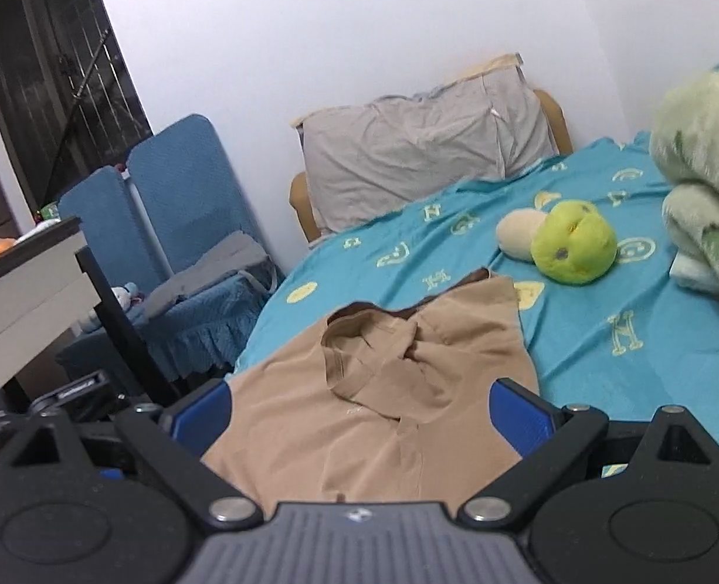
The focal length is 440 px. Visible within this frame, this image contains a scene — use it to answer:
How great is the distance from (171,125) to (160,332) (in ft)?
2.318

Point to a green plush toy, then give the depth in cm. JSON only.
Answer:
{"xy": [575, 251], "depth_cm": 51.1}

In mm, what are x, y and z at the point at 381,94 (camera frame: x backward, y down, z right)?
(-1215, -592, 66)

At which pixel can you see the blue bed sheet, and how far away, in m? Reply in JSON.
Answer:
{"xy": [619, 328], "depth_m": 0.406}

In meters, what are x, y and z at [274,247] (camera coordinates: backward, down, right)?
(-1.478, -0.152, -0.292)

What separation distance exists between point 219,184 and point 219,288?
0.456 metres

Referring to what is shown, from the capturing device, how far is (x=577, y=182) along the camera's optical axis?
841 millimetres

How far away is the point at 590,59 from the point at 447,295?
1.090 m

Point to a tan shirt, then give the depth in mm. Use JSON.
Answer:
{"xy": [384, 404], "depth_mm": 414}

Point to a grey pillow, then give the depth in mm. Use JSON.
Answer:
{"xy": [425, 146], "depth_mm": 1053}

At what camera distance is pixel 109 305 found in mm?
843

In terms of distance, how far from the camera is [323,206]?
1.173 metres

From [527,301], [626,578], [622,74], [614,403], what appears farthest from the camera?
[622,74]

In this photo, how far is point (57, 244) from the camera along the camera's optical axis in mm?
722

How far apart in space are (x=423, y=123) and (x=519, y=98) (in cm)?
27.1

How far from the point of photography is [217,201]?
1398 millimetres

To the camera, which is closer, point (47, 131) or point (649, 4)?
point (649, 4)

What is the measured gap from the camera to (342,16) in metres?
1.127

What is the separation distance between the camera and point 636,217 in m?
0.594

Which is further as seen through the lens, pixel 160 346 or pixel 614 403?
pixel 160 346

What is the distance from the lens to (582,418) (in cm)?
8.4
